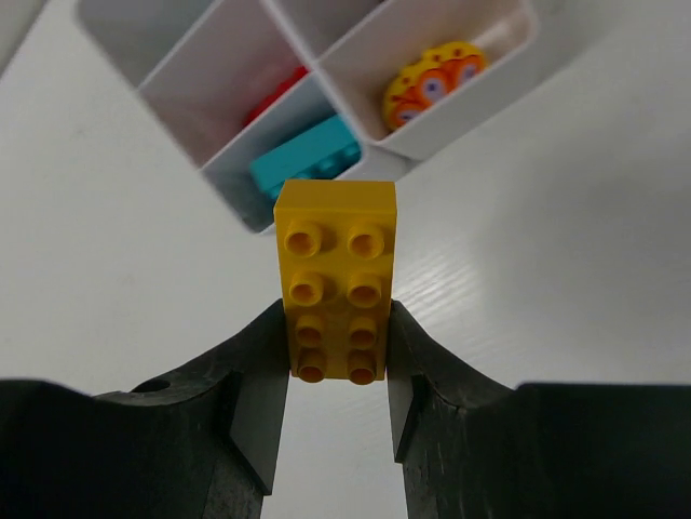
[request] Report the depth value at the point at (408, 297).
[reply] 296 mm
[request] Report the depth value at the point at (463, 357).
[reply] 281 mm
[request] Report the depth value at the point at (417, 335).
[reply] 109 mm
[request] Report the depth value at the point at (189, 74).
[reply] 244 mm
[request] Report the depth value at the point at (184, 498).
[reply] 63 mm
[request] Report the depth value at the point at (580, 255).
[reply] 248 mm
